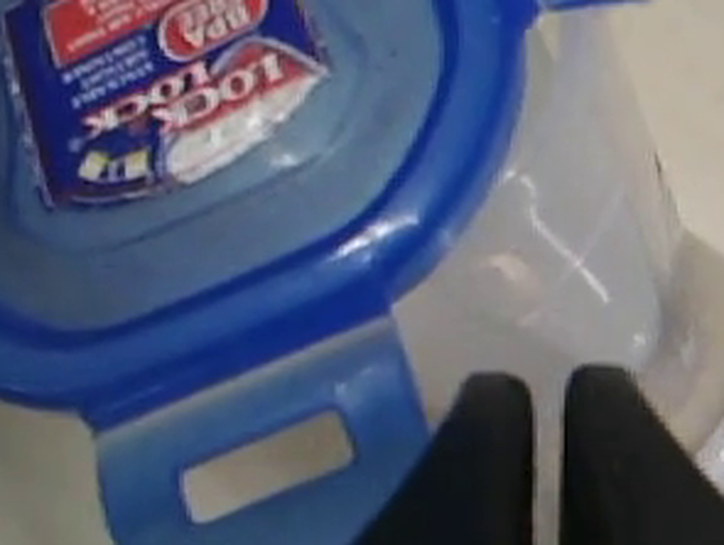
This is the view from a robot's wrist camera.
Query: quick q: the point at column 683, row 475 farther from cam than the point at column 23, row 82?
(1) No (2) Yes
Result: (1)
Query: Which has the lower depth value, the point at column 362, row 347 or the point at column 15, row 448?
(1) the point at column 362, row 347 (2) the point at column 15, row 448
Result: (1)
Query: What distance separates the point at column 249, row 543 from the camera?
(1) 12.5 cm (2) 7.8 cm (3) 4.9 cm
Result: (1)
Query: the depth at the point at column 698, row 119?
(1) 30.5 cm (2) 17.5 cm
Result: (1)
